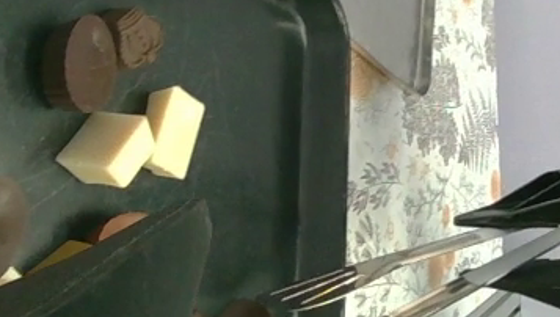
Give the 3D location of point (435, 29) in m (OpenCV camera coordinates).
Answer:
(0.146, -0.122, 0.616)

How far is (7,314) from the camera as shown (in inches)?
3.51

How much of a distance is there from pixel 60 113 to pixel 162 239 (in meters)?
0.163

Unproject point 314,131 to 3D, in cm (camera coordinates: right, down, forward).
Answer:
(2.2, -1.7, 41.9)

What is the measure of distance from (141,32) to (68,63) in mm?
41

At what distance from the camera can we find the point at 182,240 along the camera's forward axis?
13.6cm

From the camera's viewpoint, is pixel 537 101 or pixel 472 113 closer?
pixel 472 113

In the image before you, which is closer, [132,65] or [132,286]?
[132,286]

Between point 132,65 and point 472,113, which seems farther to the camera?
point 472,113

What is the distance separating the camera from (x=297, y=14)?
16.21 inches

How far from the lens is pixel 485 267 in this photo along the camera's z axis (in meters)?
0.412

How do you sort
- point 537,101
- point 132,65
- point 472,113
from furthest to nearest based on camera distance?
point 537,101 → point 472,113 → point 132,65

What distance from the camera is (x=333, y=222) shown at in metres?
0.412

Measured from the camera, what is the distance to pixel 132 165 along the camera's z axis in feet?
0.890

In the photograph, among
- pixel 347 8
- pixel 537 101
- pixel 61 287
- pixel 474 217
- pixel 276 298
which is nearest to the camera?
pixel 61 287

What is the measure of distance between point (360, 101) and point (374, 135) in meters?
0.034

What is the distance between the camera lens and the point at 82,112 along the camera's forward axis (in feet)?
0.923

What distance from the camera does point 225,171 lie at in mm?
357

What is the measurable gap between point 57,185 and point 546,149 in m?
0.708

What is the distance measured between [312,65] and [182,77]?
0.377 feet

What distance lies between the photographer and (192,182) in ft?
1.100

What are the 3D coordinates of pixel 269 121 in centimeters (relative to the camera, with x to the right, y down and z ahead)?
(-0.5, -2.1, 38.9)

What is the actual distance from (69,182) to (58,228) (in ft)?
0.058
